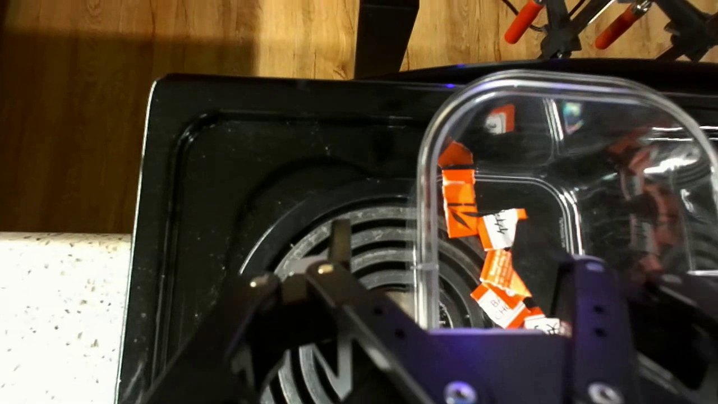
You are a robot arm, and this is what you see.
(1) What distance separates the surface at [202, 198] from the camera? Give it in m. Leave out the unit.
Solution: 0.236
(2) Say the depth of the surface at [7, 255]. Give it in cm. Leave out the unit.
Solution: 27.3
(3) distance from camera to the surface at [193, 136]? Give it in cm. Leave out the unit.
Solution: 24.0
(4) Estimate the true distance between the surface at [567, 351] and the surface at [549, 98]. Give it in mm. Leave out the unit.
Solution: 116
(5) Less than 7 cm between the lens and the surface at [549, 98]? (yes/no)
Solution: no
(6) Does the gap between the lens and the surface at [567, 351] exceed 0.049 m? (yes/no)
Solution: yes
